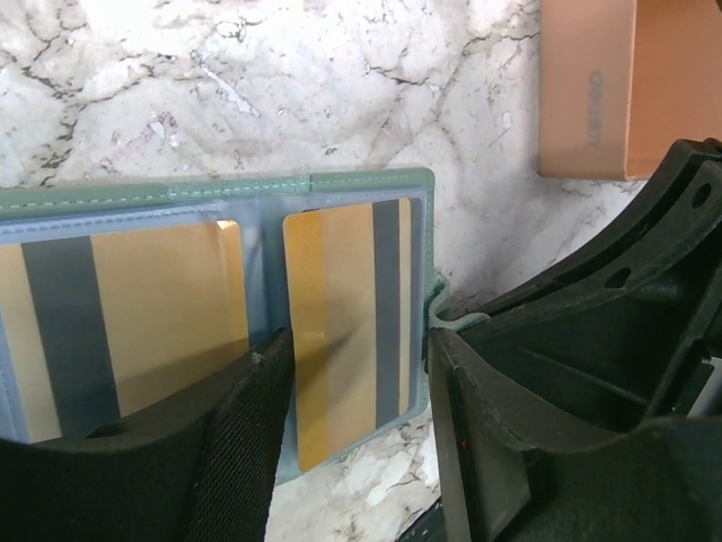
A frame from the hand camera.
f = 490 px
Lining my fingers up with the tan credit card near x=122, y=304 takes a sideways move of 2.3 inches to the left.
